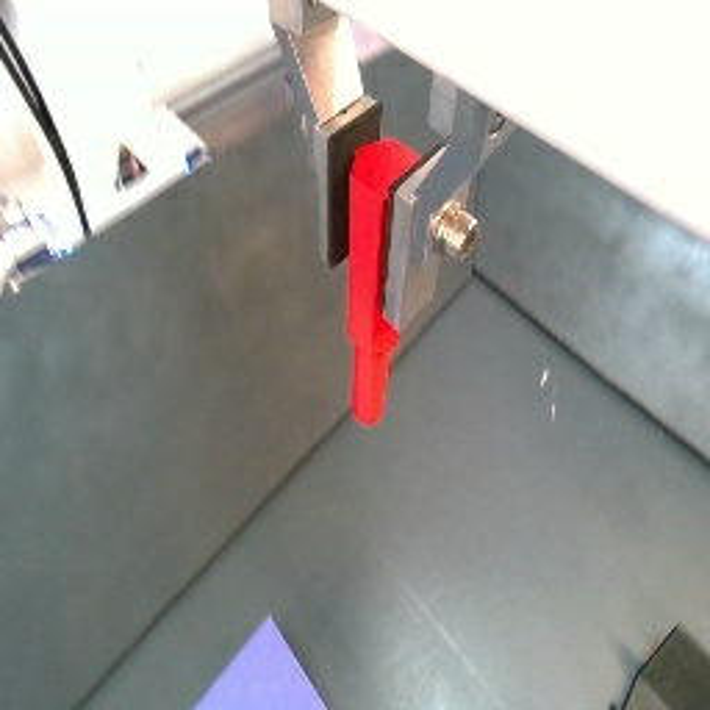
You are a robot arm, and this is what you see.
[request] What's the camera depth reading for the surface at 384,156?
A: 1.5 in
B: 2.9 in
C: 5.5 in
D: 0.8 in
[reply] C
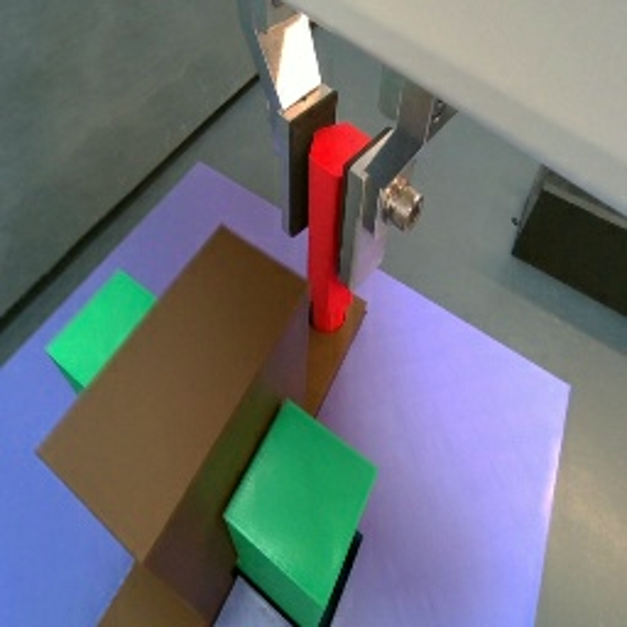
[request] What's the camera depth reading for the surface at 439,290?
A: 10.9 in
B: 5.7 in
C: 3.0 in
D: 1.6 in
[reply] A
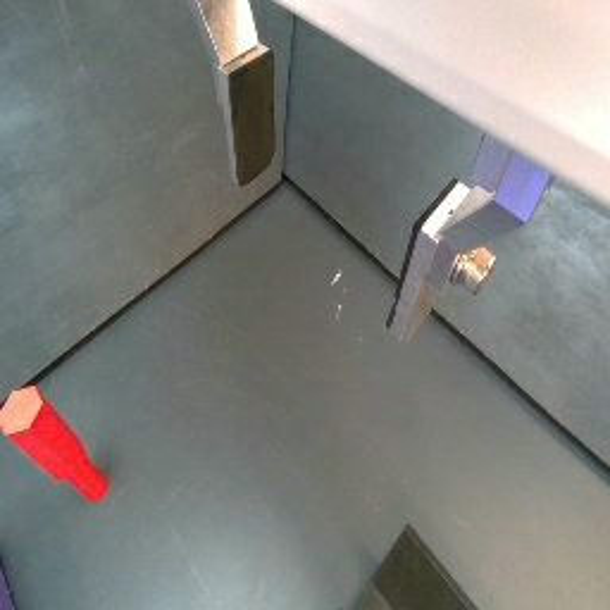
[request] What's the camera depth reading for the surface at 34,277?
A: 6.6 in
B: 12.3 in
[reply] B
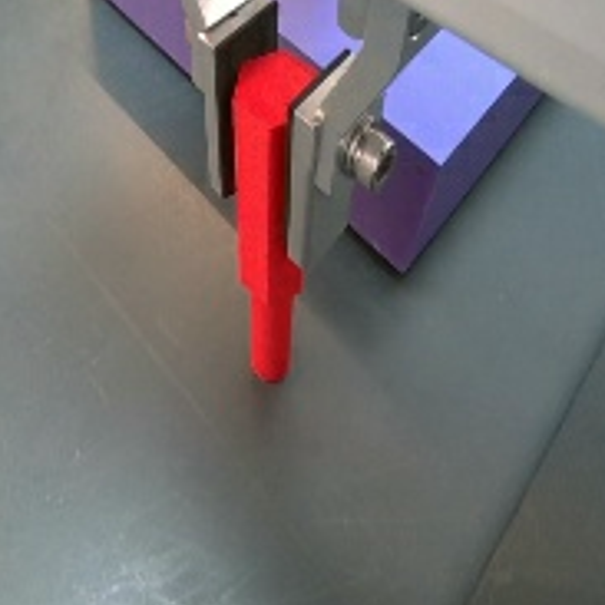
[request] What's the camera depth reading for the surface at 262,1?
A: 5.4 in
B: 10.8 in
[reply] A
